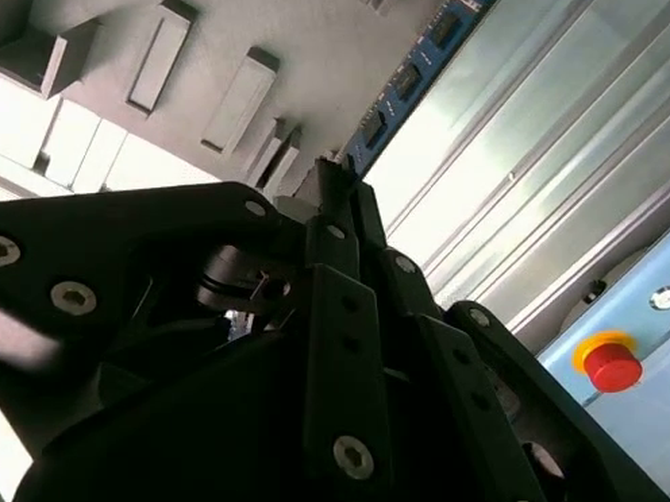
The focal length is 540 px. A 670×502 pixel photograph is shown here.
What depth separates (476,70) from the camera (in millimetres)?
280

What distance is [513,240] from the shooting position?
340 millimetres

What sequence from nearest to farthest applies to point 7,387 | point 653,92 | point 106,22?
point 7,387 < point 106,22 < point 653,92

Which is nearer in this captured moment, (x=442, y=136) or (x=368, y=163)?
(x=368, y=163)

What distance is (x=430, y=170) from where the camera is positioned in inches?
12.26

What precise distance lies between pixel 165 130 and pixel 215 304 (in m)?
0.21

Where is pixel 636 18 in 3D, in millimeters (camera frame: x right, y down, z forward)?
(148, -115, 268)

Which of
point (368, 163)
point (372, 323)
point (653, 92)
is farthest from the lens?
point (653, 92)

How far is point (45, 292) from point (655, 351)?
367 mm

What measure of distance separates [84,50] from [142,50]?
0.03 meters

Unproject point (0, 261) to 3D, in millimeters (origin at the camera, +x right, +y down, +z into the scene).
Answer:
(-47, 1, 72)

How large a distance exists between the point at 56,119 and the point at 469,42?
0.23m

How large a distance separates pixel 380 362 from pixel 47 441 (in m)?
0.05

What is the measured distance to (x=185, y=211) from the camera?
0.337 ft

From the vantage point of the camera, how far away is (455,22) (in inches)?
5.70

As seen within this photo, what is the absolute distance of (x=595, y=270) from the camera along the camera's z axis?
0.35m

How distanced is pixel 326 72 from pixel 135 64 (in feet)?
0.31

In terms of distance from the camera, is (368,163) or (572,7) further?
(572,7)

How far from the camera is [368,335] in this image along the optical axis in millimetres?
92

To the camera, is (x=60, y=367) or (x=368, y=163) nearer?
(x=60, y=367)

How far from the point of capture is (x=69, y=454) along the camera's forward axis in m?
0.06

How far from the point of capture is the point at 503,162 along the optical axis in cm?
31.0

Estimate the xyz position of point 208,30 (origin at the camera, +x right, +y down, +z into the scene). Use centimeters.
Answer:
(-6.3, -11.0, 25.9)
